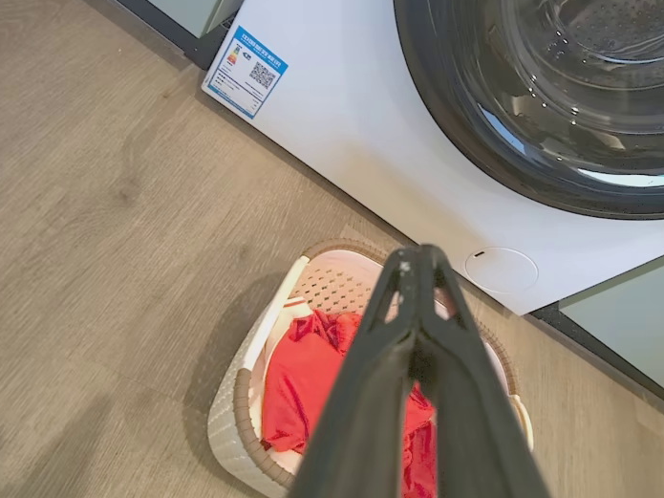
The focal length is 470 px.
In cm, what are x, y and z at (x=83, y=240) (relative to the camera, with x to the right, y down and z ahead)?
(-24.3, -1.1, 52.3)

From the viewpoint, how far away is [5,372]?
449 millimetres

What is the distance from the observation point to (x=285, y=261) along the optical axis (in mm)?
622

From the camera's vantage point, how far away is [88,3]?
0.643 metres

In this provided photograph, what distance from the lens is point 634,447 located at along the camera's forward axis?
0.838 meters

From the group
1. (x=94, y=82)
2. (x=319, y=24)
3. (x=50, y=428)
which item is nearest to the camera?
(x=50, y=428)

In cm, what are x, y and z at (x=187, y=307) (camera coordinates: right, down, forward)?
(-14.8, 6.0, 54.4)

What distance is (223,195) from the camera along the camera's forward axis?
62.3 cm

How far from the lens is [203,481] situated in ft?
1.584

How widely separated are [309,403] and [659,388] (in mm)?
763

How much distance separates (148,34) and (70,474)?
53.0 cm

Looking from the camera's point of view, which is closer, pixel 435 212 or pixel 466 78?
pixel 466 78

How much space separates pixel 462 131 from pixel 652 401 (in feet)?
2.815

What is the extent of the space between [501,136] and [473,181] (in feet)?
0.346

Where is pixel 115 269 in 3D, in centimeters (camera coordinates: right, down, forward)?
(-21.4, 1.8, 52.6)

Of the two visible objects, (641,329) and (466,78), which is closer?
(466,78)

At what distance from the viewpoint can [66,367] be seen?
0.471 meters

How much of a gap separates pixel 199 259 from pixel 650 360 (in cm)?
77.4

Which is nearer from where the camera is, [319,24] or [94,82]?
[319,24]

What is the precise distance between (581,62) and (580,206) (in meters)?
0.165

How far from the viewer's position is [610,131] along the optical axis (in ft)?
1.479

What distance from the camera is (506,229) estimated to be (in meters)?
0.625

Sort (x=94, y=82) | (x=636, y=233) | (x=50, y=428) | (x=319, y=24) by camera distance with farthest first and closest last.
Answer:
(x=94, y=82), (x=636, y=233), (x=319, y=24), (x=50, y=428)
